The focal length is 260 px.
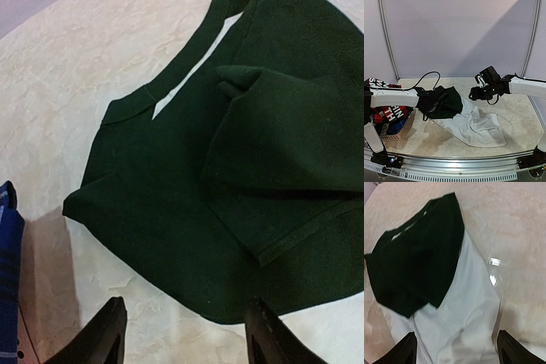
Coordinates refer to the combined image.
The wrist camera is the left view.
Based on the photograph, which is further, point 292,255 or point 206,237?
point 206,237

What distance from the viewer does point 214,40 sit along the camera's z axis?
0.713ft

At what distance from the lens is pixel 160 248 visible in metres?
0.176

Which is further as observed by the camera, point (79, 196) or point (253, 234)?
point (79, 196)

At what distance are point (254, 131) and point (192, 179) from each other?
74 mm

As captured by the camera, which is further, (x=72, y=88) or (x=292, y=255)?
(x=72, y=88)

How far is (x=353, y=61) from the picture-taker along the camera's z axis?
0.161 m

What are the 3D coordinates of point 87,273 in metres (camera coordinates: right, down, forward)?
(-0.085, 0.082, 0.211)

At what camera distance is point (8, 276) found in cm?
14.0

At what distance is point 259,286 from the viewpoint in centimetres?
15.5

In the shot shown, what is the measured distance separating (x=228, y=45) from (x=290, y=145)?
0.433 feet

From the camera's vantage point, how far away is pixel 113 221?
183 millimetres

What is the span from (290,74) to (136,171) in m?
0.147

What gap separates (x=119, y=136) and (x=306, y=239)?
17.0 cm

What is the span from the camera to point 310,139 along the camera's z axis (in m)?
0.125

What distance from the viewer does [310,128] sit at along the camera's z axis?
12.5 centimetres

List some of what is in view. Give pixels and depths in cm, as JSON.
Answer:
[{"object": "green cloth", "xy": [263, 151], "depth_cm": 13.0}]

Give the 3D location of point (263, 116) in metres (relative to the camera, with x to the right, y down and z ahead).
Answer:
(0.040, -0.032, 0.119)
